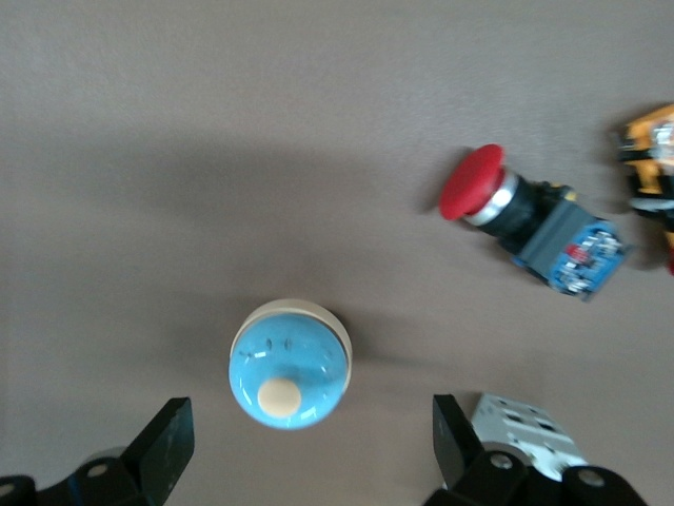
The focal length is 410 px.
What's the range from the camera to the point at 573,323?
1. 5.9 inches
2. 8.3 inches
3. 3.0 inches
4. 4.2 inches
2.
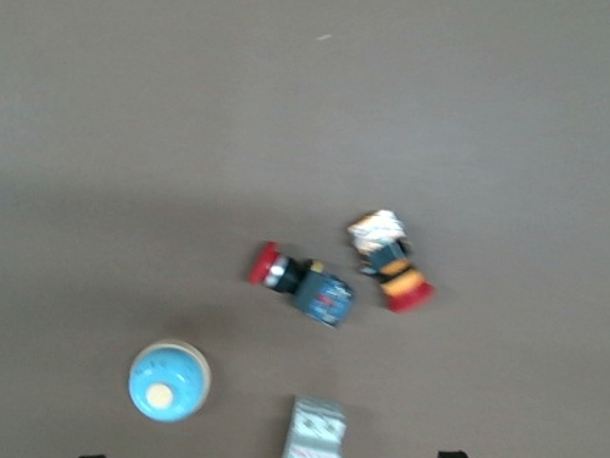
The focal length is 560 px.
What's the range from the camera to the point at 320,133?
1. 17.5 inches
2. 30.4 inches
1.
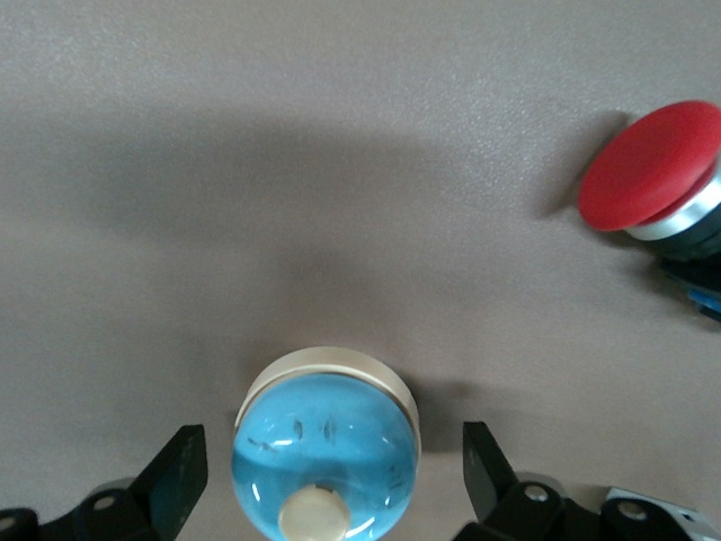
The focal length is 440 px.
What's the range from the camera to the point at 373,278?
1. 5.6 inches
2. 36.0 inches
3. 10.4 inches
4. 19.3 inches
1.
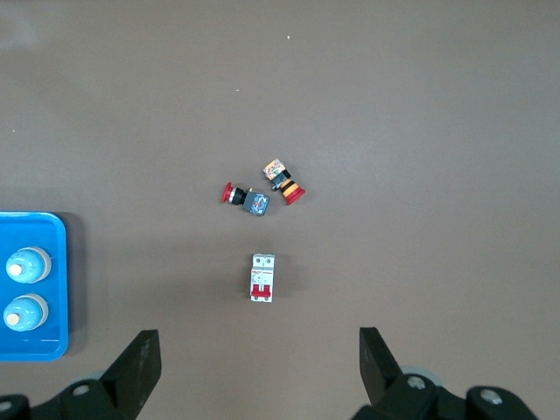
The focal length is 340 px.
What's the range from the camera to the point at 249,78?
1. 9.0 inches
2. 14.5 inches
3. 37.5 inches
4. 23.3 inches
4.
